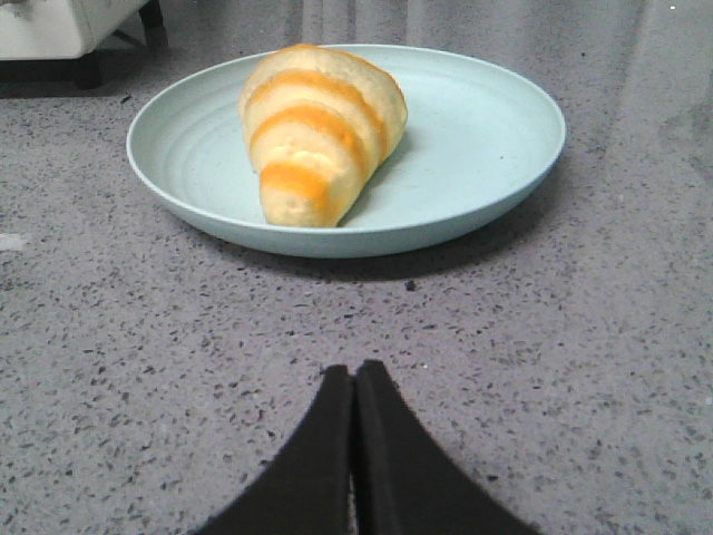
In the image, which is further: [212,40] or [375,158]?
[212,40]

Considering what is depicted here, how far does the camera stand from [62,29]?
0.327 m

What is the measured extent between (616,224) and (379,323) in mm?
115

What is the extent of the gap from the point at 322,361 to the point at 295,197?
68 mm

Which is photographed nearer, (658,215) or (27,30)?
(658,215)

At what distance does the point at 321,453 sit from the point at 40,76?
39.1cm

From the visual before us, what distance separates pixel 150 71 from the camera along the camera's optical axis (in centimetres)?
39.2

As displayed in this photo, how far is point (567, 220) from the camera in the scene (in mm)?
234

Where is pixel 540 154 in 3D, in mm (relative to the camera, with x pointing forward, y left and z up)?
(249, -82, 46)

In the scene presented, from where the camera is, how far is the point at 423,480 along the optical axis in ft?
0.237

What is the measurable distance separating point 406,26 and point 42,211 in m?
0.341

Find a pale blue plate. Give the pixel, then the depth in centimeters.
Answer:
[479,146], 28.2 centimeters

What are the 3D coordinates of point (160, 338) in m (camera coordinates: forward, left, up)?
(0.184, 0.067, -0.028)

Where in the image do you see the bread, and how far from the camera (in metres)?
(318, 127), 0.227 metres

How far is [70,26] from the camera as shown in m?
0.326

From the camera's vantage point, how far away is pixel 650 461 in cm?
14.5

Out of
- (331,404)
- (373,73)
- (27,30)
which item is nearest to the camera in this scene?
(331,404)

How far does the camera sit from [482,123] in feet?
0.973

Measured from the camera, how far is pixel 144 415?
16.0 centimetres
